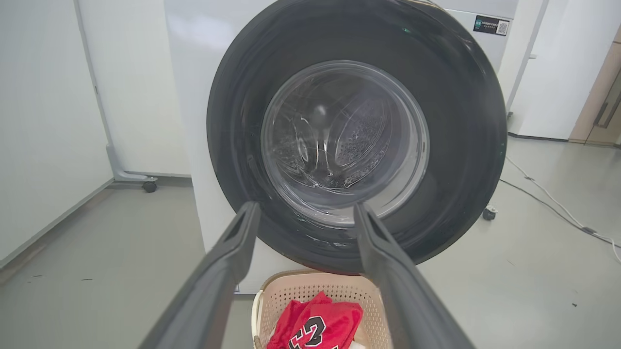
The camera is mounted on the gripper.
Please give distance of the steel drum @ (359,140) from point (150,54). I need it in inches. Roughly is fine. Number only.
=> 37
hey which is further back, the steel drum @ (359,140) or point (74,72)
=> point (74,72)
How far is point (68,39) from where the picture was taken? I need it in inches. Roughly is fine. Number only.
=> 31
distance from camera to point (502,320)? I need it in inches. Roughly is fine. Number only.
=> 27
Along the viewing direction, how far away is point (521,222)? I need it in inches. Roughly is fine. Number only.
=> 48
